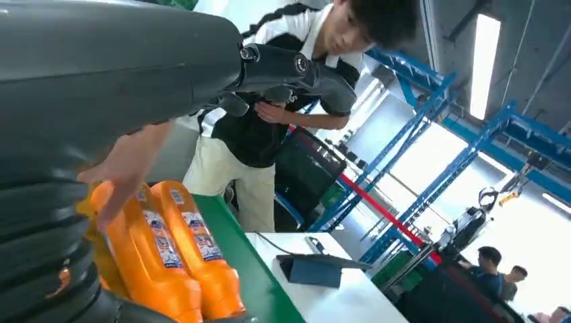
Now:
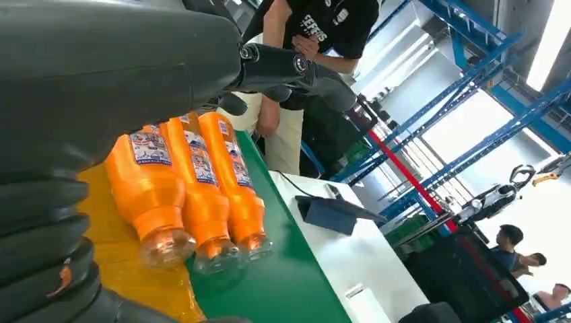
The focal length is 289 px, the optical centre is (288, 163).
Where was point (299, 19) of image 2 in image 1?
hidden
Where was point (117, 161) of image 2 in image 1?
hidden
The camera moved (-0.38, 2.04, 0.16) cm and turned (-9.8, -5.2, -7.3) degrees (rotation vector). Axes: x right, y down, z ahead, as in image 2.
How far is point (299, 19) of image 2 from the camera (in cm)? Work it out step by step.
Match in image 1: hidden, so can't triangulate
Depth ≈ 109.5 cm
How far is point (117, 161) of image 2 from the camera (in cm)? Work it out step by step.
Match in image 1: hidden, so can't triangulate
Depth ≈ 33.7 cm
